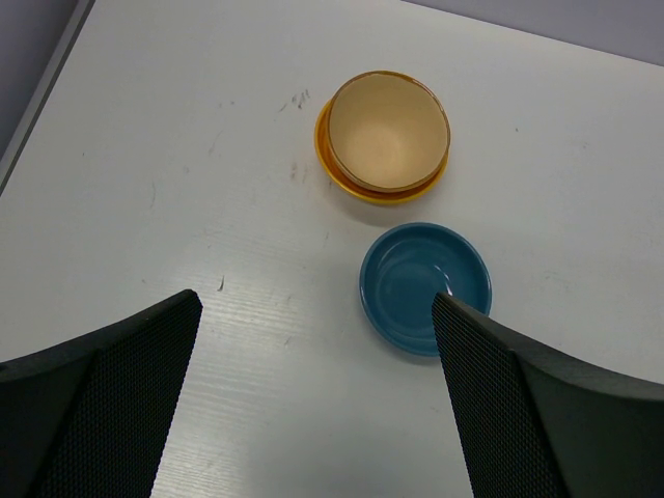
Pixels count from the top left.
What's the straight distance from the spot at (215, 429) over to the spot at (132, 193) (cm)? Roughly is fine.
Approx. 23 centimeters
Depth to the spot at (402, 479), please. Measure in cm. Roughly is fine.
Approx. 34 centimeters
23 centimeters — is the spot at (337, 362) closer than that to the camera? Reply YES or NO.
NO
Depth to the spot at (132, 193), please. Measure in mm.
Approx. 386 millimeters
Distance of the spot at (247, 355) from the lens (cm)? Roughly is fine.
Approx. 36 centimeters
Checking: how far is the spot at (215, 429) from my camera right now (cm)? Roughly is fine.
Approx. 34 centimeters
